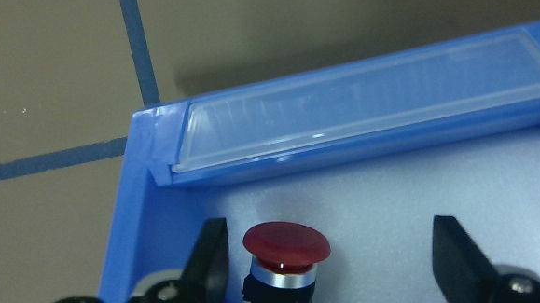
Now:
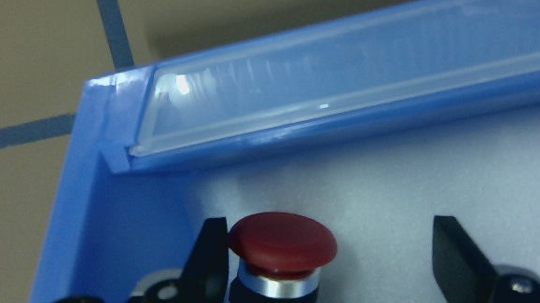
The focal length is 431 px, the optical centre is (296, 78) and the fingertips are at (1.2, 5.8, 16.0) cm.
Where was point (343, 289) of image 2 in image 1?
[336, 288]
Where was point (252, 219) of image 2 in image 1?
[261, 227]
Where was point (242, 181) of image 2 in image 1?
[253, 196]
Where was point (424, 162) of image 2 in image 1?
[403, 180]
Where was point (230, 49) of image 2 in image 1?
[248, 89]
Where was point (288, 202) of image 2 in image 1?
[291, 214]
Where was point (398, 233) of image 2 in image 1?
[381, 239]
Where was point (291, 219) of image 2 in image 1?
[293, 227]
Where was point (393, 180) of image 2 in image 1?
[376, 196]
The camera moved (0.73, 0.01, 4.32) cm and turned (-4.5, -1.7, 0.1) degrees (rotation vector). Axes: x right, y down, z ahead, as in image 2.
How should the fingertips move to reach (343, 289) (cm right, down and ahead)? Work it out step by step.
Match in image 1: (336, 288)
Lens distortion: small
Corrected for the turn = (336, 288) rotated by (4.5, 1.7, -0.1) degrees = (348, 248)
Disparity in y = 248 - 289 = -41 px
Pixels from centre = 248 - 78 = 170 px
Depth = (focal length × move down - pixels from centre × move ahead) / disparity = (431 × 0.01 - 170 × 4.32) / (-41) = (4.31 - 734.4) / (-41) = -730.09 / (-41) = 17.8 cm
Right of the camera = (x - centre x) × depth / focal length = (343 - 296) × 17.8 / 431 = 1.9 cm
Down from the camera = (y - centre y) × depth / focal length = (289 - 78) × 17.8 / 431 = 8.7 cm
From the fingertips = (right, down, depth) - fingertips = (1.9, 8.7, 17.8) - (1.2, 5.8, 16.0) = (0.7, 2.9, 1.8) cm
Between the fingers? no
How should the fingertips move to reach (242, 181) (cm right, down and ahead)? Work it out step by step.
Match in image 1: (253, 196)
Lens distortion: small
Corrected for the turn = (253, 196) rotated by (4.5, 1.7, -0.1) degrees = (267, 160)
Disparity in x = 267 - 242 = 25 px
Pixels from centre = 267 - 296 = -29 px
Depth = (focal length × move right - pixels from centre × move ahead) / disparity = (431 × 0.73 - (-29) × 4.32) / 25 = (314.63 - (-125.28)) / 25 = 439.91 / 25 = 17.6 cm
Right of the camera = (x - centre x) × depth / focal length = (242 - 296) × 17.6 / 431 = -2.2 cm
Down from the camera = (y - centre y) × depth / focal length = (181 - 78) × 17.6 / 431 = 4.2 cm
From the fingertips = (right, down, depth) - fingertips = (-2.2, 4.2, 17.6) - (1.2, 5.8, 16.0) = (-3.4, -1.6, 1.6) cm
Between the fingers? no
